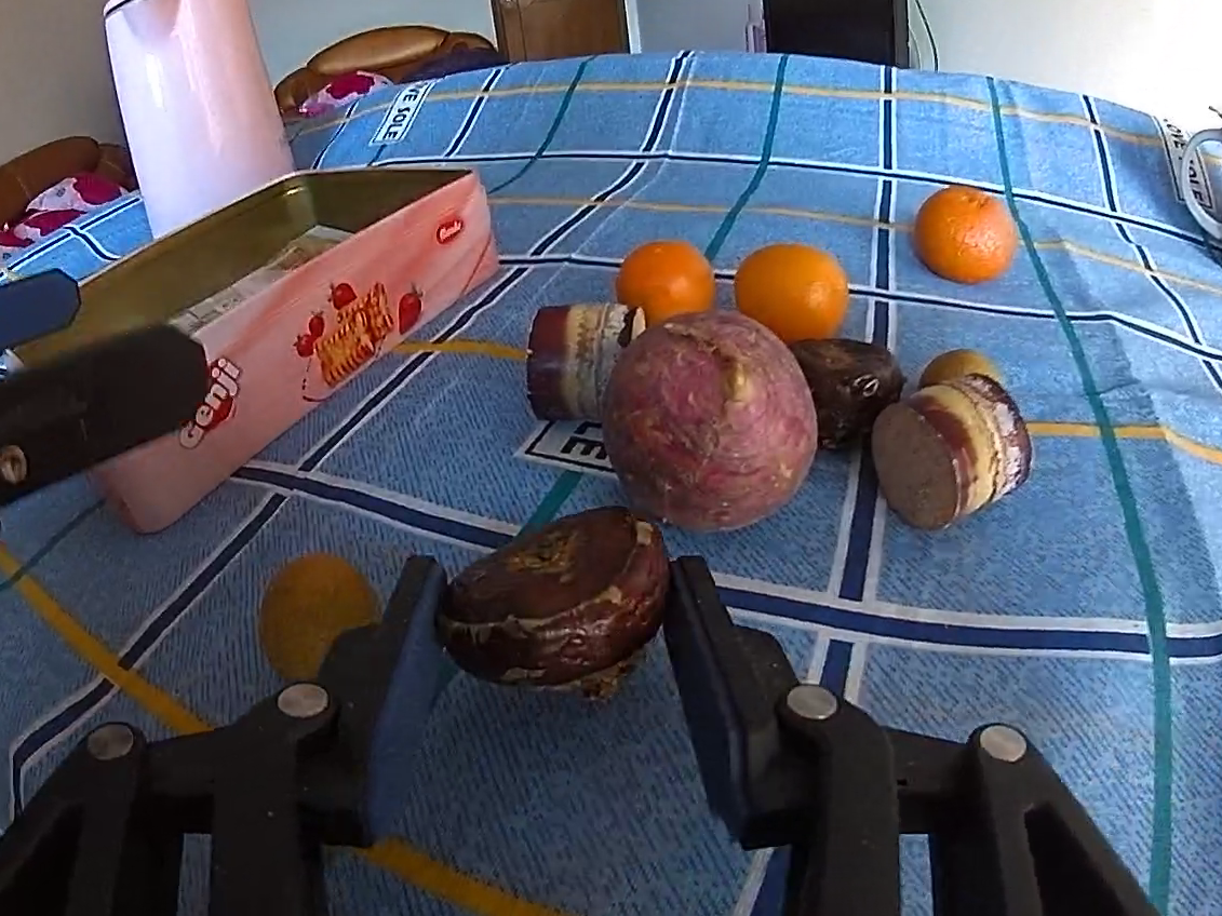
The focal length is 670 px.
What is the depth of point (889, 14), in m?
1.234
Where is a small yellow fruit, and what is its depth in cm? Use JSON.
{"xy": [317, 596], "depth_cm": 13.1}
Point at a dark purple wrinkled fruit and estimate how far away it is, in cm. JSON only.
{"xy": [563, 606], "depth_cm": 9.8}
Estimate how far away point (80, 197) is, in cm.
232.3
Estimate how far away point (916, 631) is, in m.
0.120
